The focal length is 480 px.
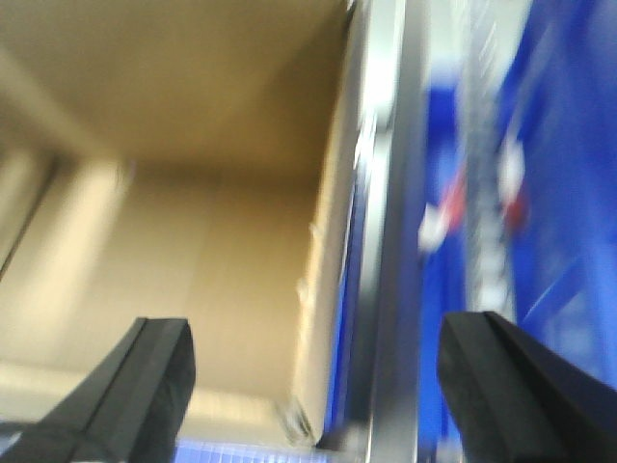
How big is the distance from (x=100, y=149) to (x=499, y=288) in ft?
1.397

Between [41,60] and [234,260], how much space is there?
0.778 feet

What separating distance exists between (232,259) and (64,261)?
174 mm

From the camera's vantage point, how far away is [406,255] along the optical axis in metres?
0.422

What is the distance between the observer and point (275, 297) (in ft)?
1.387

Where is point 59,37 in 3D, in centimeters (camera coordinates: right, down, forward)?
(-19.7, -14.1, 38.1)

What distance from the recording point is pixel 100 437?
74mm

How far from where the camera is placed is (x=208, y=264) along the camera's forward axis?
450 millimetres

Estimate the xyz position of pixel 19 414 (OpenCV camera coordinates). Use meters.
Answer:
(-0.128, 0.089, 0.214)

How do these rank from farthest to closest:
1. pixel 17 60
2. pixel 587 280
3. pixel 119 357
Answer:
pixel 17 60 → pixel 587 280 → pixel 119 357

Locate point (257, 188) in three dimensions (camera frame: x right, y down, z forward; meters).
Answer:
(-0.052, -0.028, 0.497)

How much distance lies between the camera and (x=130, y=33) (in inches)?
14.37

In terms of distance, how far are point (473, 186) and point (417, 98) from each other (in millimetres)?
111

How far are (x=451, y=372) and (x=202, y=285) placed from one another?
35.7 cm

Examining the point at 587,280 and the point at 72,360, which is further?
the point at 72,360

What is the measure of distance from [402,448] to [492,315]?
0.284 metres

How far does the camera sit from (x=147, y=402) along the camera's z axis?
0.276 ft

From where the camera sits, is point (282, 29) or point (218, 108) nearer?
point (282, 29)

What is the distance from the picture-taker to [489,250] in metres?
0.466

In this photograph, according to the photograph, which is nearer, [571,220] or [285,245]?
[571,220]

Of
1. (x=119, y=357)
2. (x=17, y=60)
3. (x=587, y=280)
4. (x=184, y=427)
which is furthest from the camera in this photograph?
(x=17, y=60)

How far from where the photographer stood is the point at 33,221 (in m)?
0.509

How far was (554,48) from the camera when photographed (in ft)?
1.518
